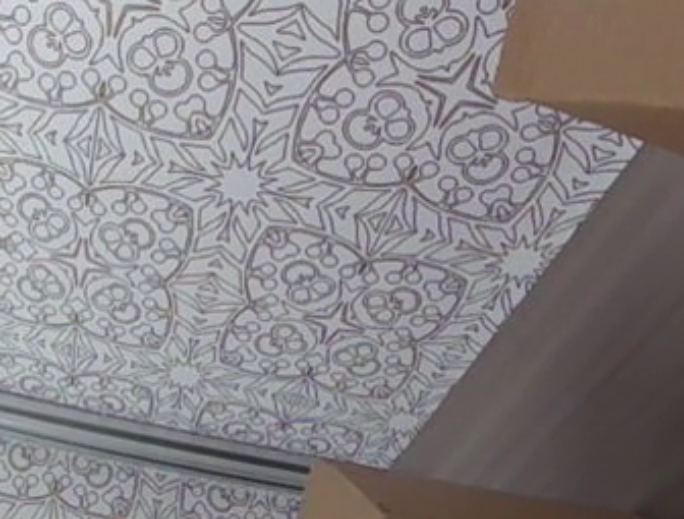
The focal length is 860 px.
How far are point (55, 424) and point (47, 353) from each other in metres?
0.091

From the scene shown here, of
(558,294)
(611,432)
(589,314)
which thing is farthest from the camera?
(558,294)

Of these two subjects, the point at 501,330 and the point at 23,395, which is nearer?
the point at 501,330

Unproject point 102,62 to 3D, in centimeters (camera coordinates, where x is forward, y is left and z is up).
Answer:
(50.1, 15.0, 12.2)

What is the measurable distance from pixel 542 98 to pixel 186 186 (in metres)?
0.395

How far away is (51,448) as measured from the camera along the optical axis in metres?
0.791

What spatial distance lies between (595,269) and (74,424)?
53.0 centimetres

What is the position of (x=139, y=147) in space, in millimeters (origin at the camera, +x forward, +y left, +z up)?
(552, 136, 75)

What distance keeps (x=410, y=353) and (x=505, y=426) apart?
0.464 feet

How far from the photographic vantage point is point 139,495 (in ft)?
2.590

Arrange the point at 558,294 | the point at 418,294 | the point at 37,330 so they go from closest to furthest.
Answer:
1. the point at 558,294
2. the point at 418,294
3. the point at 37,330

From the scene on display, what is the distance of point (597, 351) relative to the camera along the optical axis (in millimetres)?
476

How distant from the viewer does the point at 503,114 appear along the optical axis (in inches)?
20.02

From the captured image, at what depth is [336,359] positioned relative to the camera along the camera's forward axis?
712mm

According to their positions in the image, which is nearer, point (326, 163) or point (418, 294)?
point (326, 163)

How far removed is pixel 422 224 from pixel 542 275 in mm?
89

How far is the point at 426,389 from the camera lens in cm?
73.5

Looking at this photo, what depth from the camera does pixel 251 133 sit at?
53.6 centimetres

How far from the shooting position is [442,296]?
642mm

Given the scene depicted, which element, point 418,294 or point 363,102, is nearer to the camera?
point 363,102

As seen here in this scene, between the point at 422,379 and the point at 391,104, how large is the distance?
0.956ft

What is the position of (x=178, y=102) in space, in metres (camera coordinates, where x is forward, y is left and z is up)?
(0.523, 0.104, 0.098)

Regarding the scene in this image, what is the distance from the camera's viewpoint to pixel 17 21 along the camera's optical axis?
479 mm
